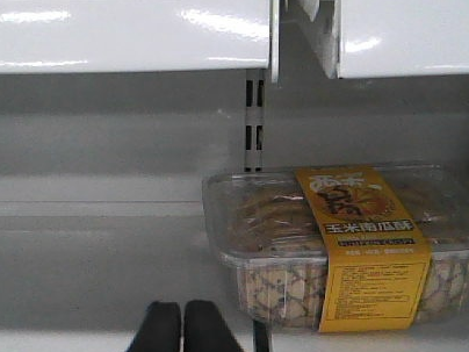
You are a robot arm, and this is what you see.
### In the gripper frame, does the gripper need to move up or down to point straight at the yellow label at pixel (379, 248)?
down

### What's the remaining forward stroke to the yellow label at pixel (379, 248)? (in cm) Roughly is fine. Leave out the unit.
26

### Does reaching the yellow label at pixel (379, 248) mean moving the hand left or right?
right

